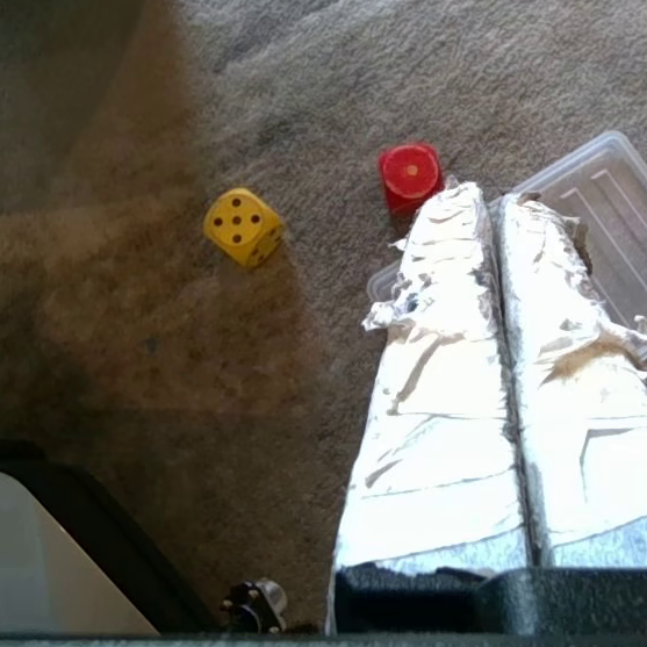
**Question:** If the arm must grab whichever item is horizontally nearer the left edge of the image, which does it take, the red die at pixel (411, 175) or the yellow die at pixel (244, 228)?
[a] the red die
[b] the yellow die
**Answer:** b

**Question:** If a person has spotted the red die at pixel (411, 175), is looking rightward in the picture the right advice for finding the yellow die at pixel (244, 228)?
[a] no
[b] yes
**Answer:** a

